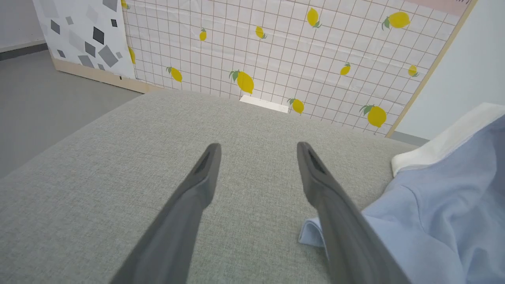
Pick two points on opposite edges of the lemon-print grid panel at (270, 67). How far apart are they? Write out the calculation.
Physical size ≈ 127.7 cm
Edges: (134, 67), (429, 67)
Apparent size = 429 - 134 = 295 px
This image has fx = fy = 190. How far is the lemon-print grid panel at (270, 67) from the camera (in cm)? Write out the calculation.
Distance from the camera = focal length · physical size / apparent size = 190 · 127.7 / 295 = 82.2 cm
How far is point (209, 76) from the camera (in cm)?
89.1
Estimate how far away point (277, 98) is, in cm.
87.4
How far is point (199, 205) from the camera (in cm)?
7.8
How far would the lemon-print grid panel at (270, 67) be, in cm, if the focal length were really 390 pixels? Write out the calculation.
Distance from the camera = focal length · physical size / apparent size = 390 · 127.7 / 295 = 168.8 cm
